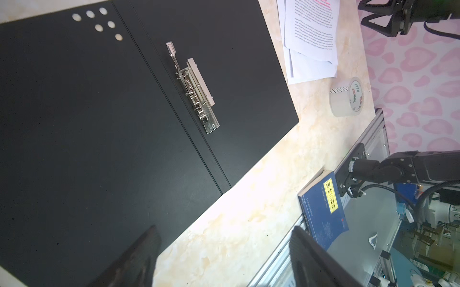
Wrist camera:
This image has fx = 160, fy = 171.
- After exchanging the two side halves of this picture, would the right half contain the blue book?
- no
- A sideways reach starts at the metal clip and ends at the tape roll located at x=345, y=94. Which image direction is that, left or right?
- right
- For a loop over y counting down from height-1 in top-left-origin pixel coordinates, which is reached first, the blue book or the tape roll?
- the blue book
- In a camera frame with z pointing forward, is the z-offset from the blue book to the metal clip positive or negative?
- negative
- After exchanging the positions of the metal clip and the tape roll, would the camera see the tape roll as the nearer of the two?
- yes
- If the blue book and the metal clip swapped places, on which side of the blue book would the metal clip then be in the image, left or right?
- right
